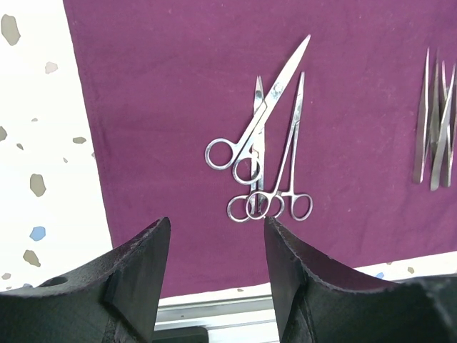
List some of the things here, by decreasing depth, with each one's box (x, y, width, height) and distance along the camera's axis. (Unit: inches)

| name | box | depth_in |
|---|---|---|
| silver scissors | [246, 72, 67, 149] | 10.1 |
| silver scissors | [227, 76, 38, 147] | 10.0 |
| silver scissors | [205, 35, 106, 150] | 10.0 |
| purple cloth | [64, 0, 393, 297] | 8.9 |

